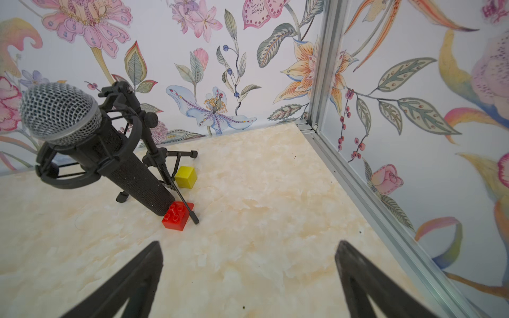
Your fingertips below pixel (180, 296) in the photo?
No.
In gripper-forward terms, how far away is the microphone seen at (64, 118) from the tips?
7.6 cm from the fingertips.
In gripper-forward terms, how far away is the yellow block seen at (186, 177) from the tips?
22.2 cm from the fingertips.
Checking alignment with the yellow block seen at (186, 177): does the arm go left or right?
Going by the photo, left.
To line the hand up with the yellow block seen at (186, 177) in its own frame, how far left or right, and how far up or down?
To center the yellow block seen at (186, 177) on the tool axis, the gripper moves 12.1 cm to the left and 10.4 cm down.
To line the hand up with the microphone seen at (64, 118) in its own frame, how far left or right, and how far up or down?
The alignment correction needed for the microphone seen at (64, 118) in the end effector's frame is 15.0 cm to the left and 4.6 cm up.
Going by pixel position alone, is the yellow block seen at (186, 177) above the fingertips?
Yes.
